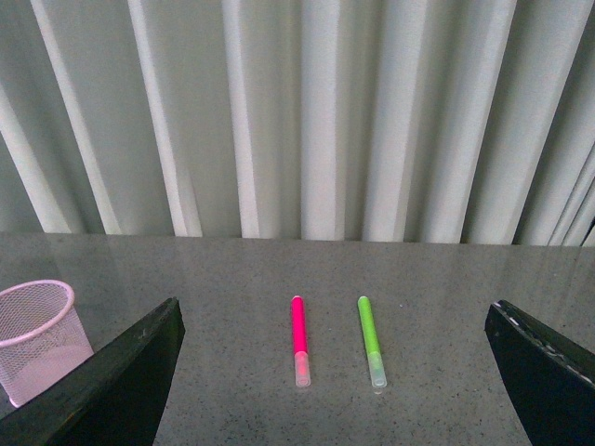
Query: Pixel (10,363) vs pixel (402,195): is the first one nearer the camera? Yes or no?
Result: Yes
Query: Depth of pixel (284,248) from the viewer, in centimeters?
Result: 63.9
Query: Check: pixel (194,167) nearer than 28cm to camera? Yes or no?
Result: No
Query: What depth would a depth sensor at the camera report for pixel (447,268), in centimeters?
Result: 58.4
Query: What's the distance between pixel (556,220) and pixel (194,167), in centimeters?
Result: 61.6
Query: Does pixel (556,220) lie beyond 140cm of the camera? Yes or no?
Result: No
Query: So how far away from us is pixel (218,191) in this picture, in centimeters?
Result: 65.7
